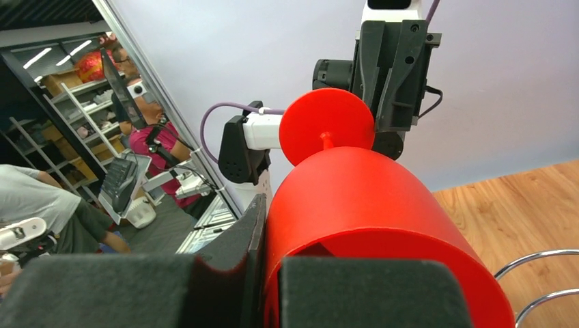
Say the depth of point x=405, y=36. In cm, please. 25.8
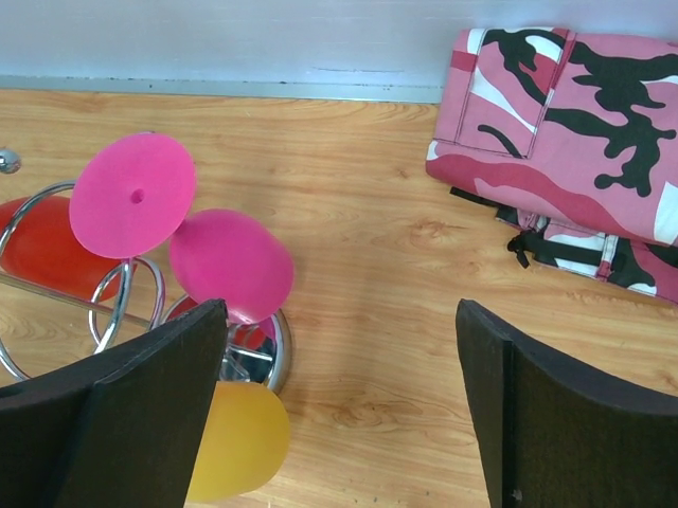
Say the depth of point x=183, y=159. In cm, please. 25.5
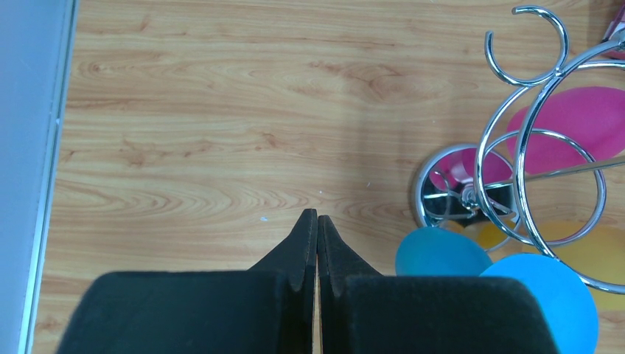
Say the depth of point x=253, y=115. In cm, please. 43.3
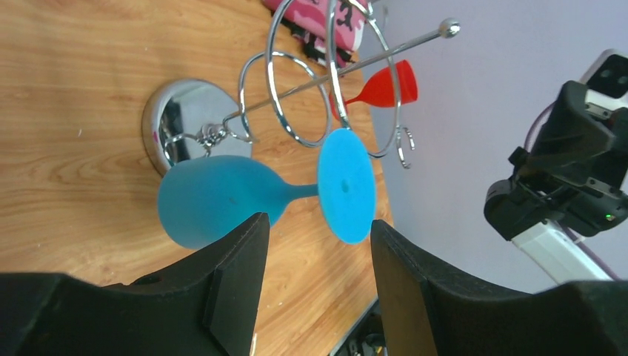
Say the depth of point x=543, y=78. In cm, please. 69.7
